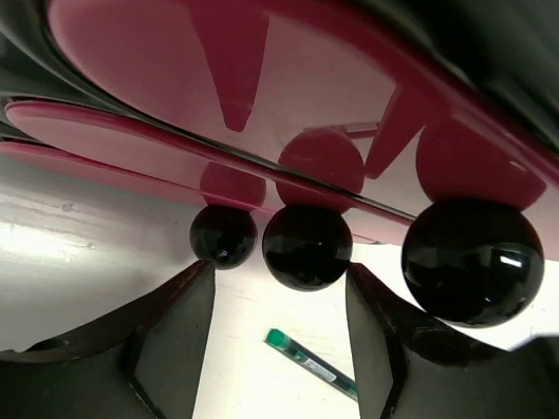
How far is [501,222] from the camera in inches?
3.60

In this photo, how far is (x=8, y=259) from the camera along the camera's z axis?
17.0 centimetres

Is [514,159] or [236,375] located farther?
[236,375]

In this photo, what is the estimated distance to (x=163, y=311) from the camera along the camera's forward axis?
95mm

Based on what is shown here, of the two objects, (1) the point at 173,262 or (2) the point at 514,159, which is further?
(1) the point at 173,262

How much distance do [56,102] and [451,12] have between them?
89 millimetres

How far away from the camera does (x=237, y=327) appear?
23.3 cm

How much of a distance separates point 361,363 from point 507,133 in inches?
2.70

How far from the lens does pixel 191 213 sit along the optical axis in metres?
0.217

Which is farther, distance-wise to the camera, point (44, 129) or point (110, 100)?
point (44, 129)

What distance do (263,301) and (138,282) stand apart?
0.245ft

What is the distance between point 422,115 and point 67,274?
17.0 centimetres

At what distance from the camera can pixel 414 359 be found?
64 mm

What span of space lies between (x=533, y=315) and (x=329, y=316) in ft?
1.080

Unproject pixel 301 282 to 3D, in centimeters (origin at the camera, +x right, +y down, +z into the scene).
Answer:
(0.8, 2.5, 14.4)

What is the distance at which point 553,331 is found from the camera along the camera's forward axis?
50.4cm

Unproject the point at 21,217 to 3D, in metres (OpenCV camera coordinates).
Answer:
(-0.106, 0.004, 0.173)

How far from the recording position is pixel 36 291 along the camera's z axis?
0.176 m

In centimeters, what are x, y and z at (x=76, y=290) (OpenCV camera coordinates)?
(-9.0, 3.6, 18.5)

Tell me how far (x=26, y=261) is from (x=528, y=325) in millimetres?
498

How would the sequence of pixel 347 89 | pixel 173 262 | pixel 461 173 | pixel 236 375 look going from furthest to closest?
1. pixel 236 375
2. pixel 173 262
3. pixel 461 173
4. pixel 347 89

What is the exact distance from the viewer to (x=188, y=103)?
7.9cm

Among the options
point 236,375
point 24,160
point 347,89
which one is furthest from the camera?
point 236,375
